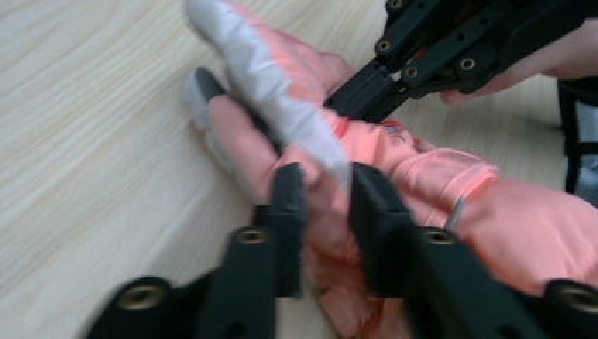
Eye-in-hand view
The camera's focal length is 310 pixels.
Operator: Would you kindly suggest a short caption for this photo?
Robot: Black grippers around a pink and white fabric item
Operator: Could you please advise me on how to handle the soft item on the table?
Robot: Grip a fold of the fabric gently and lift it slowly so it doesn't snag.
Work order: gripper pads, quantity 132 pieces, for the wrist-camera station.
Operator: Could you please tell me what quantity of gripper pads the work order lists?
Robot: The work order lists 132 pieces.
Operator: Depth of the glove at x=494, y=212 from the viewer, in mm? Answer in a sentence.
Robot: It's 96mm away.
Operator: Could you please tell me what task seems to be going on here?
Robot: Handling a soft fabric item with grippers
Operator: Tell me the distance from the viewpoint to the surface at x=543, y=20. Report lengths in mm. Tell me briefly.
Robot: Around 97mm.
